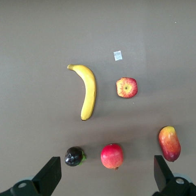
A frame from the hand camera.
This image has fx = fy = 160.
### Tool tip moves 0.7 m along its heading. Still short of the apple at column 126, row 87 afterwards?
No.

### Tool tip moves 0.5 m along its heading. Still short of the banana at column 87, row 91 afterwards?
No.

### The banana at column 87, row 91 is on the left or the right of the end effector?
Left.

### How far laterally do the gripper fingers have to travel to be aligned with the apple at column 126, row 87?
0.033 m right.

### Estimate the vertical offset, in the tool frame, from the end-effector axis to the banana at column 87, row 91.
0.059 m up.

### vertical offset, wrist-cam image, gripper line to the apple at column 126, row 87
0.071 m up.

